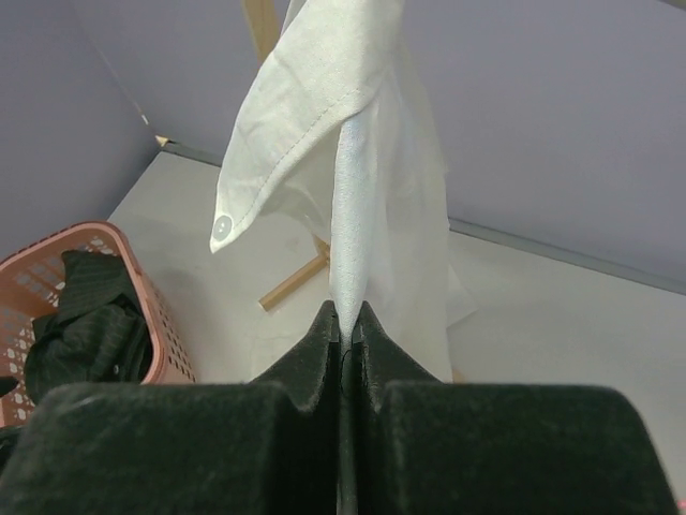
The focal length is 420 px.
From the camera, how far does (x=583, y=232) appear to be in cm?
66.5

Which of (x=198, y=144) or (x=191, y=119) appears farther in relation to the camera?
(x=198, y=144)

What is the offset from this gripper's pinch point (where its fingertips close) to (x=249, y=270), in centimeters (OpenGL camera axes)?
(-17.6, 0.2, -58.9)

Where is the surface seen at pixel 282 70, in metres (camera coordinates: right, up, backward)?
(-0.022, 0.063, -0.138)

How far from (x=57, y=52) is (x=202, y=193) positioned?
0.32m

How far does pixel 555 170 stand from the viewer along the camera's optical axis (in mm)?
585

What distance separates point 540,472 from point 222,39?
0.71 meters

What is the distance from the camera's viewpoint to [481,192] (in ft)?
2.23

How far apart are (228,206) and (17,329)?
1.902 ft

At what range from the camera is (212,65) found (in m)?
0.68

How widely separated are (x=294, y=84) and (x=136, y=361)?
18.26 inches

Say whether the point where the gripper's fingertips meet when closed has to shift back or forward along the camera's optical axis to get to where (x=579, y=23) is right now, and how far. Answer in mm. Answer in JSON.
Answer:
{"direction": "forward", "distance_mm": 270}

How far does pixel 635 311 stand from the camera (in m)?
0.64

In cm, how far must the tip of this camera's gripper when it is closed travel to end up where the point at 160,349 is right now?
42.2

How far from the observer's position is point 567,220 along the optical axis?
65.7 cm

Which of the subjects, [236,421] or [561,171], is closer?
[236,421]

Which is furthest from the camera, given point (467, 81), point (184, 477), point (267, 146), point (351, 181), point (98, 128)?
point (98, 128)

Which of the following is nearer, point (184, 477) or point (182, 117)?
point (184, 477)

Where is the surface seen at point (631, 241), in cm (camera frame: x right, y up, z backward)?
(43.4, 3.3, -64.1)

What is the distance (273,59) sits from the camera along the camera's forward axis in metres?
0.14

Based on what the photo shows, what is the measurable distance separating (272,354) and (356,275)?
569mm

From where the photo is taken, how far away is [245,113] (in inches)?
6.14

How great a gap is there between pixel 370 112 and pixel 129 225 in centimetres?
81.5

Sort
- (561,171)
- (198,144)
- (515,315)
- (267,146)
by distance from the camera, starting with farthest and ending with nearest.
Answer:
(198,144)
(515,315)
(561,171)
(267,146)

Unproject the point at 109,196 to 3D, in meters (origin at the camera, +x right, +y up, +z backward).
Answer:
(-0.495, 0.136, -0.859)

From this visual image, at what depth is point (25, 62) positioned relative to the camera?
2.102 feet

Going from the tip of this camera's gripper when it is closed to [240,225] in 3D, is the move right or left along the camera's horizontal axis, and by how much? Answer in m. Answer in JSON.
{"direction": "left", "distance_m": 0.045}
